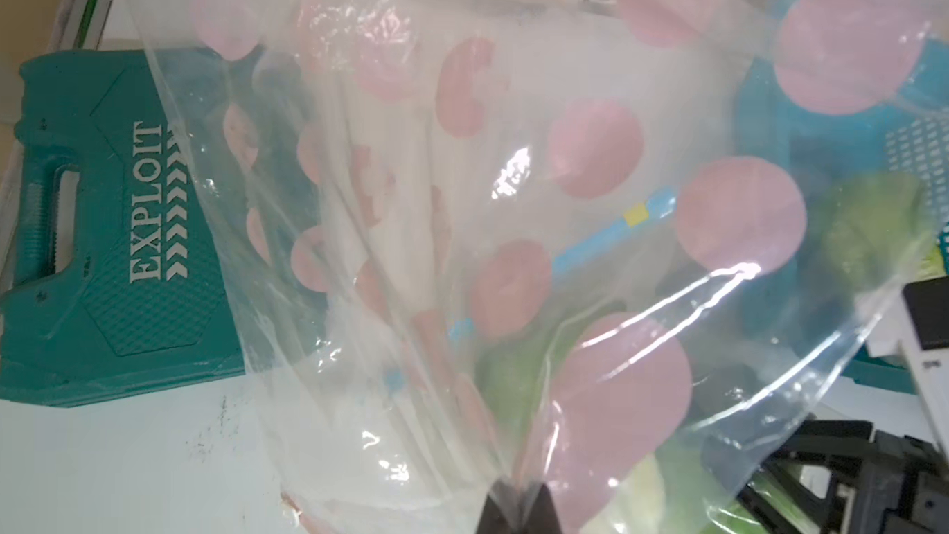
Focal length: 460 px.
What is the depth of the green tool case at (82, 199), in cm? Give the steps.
True size ≈ 26.9 cm
Edges: (54, 53), (121, 397)
Apparent size = √((121 - 54)² + (397 - 53)²) = 350 px
Depth = focal length × true size / apparent size = 460 × 26.9 / 350 = 35.4 cm
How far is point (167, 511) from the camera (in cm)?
33.1
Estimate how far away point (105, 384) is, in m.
0.305
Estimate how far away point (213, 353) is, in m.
0.324
